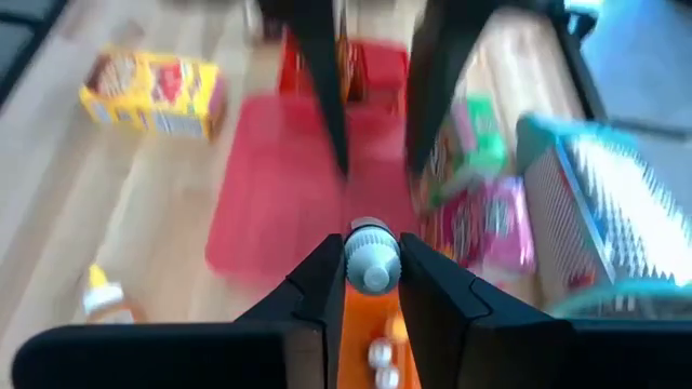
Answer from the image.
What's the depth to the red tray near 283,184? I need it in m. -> 0.383 metres
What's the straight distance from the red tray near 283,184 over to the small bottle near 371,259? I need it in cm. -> 30.5 centimetres
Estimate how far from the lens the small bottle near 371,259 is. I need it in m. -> 0.088 metres
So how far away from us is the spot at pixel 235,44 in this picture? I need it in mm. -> 464 millimetres
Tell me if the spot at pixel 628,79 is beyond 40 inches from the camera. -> Yes
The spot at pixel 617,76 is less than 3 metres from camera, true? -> Yes
